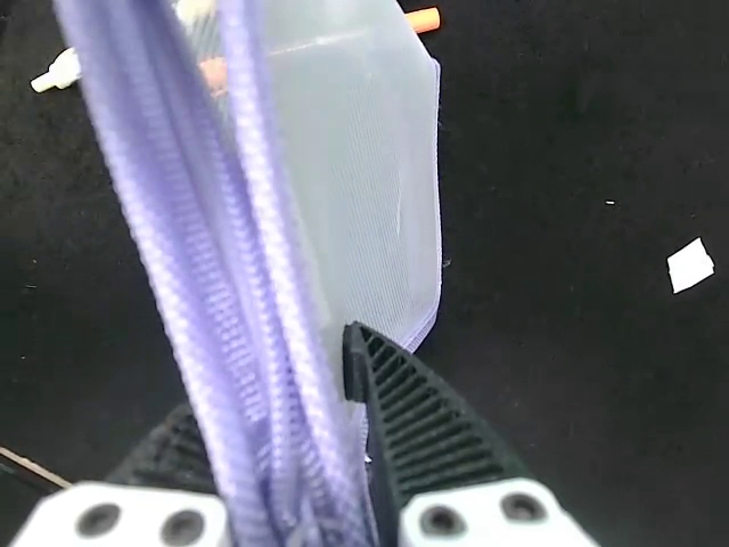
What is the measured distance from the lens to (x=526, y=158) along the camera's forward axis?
25.8 centimetres

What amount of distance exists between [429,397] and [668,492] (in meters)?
0.264

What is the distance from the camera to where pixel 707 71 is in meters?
0.255

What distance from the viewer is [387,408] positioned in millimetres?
103

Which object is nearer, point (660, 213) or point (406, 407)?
point (406, 407)

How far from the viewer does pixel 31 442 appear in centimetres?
26.8

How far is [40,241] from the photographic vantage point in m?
0.252

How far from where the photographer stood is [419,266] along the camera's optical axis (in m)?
0.250

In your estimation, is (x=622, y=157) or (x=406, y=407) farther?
(x=622, y=157)

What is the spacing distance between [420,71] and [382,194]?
61mm

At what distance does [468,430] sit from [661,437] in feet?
0.807

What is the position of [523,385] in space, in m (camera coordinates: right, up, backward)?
(0.088, -0.062, -0.276)

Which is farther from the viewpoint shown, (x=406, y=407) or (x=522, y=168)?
(x=522, y=168)

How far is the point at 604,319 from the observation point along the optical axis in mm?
272

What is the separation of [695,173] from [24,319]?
34.4 centimetres

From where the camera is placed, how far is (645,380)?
0.914ft

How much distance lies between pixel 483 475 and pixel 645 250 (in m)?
0.226

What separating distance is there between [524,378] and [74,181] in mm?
246

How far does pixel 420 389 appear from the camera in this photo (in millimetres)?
107

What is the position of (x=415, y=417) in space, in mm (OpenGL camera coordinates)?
(11, -28, -99)

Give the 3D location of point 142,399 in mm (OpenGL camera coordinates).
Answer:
(-110, -67, -267)
